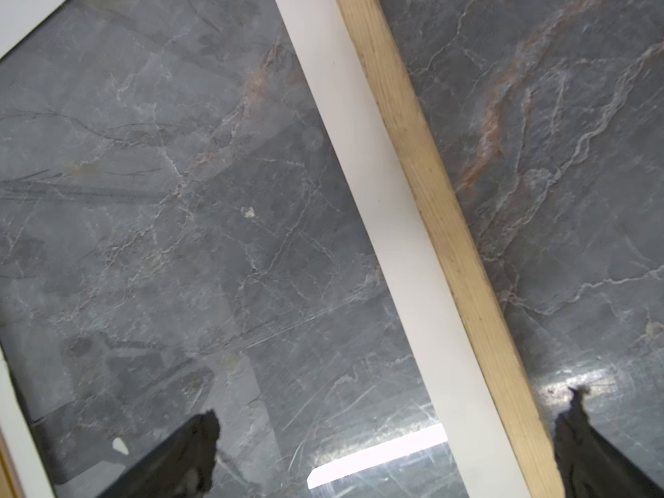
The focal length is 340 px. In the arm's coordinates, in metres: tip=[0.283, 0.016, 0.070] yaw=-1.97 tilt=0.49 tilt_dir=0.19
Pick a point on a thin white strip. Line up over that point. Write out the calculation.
Thin white strip: pixel (442, 349)
Spot straight below the gripper: (418, 350)
Offset right in the picture ≈ 0.010 m
Offset up in the picture ≈ 0.002 m
Picture right, in the arm's axes = (cos(yaw), sin(yaw)) = (cos(-1.97), sin(-1.97)) = (-0.389, -0.921)
Picture up, in the arm's axes = (-sin(yaw), cos(yaw)) = (0.921, -0.389)
Move = offset right × picture right + offset up × picture up = 0.010 × (-0.389, -0.921) + 0.002 × (0.921, -0.389) = (-0.002, -0.010) m
Goal = tip + move = (0.283, 0.016) + (-0.002, -0.010) = (0.281, 0.006) m
Length of the move = √((-0.002)² + (-0.010)²) = 0.010 m
Lined up before the move (within 0.02 m)? 0.010 < 0.02, so yes
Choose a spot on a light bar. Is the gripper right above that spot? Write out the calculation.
Light bar: pixel (428, 437)
Spot straight below the gripper: (418, 350)
Offset right in the picture ≈ 0.003 m
Offset up in the picture ≈ -0.039 m
Picture right, in the arm's axes = (cos(yaw), sin(yaw)) = (cos(-1.97), sin(-1.97)) = (-0.389, -0.921)
Picture up, in the arm's axes = (-sin(yaw), cos(yaw)) = (0.921, -0.389)
Move = offset right × picture right + offset up × picture up = 0.003 × (-0.389, -0.921) + (-0.039) × (0.921, -0.389) = (-0.037, 0.012) m
Goal = tip + move = (0.283, 0.016) + (-0.037, 0.012) = (0.246, 0.028) m
Length of the move = √((-0.037)² + 0.012²) = 0.039 m
Lined up (within 0.02 m)? 0.039 ≥ 0.02, so no
